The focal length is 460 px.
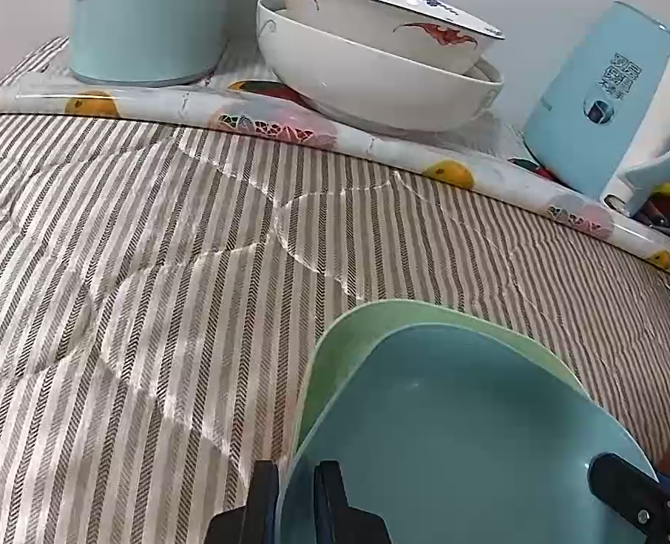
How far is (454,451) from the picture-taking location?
152 millimetres

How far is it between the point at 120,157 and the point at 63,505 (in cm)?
20.0

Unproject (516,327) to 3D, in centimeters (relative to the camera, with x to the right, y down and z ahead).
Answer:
(10.6, 2.9, 24.9)

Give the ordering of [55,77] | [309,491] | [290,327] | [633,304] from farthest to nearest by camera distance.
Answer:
[633,304]
[55,77]
[290,327]
[309,491]

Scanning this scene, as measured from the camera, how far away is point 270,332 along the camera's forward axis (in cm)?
19.8

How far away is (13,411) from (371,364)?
0.138 m

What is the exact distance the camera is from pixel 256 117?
28.0cm

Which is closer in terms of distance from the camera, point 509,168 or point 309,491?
point 309,491

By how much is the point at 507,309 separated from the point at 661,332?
0.607 ft

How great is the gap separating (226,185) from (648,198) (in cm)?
45.3

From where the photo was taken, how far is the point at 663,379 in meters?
0.272

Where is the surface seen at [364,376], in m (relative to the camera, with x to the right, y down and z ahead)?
(0.009, 0.032, 0.138)

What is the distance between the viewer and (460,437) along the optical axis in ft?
0.511

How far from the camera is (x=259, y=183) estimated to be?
0.870ft

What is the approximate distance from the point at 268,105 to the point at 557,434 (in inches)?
9.94

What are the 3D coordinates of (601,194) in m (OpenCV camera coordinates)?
(0.246, -0.083, 0.367)

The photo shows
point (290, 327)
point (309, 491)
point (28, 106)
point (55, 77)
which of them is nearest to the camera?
point (309, 491)

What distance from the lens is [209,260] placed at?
215 millimetres

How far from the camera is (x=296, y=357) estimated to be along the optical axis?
19.3cm

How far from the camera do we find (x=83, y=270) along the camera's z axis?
19.2cm

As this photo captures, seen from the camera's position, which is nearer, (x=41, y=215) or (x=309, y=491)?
(x=309, y=491)

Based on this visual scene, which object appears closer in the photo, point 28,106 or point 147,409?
point 147,409

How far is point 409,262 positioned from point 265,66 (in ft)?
0.793
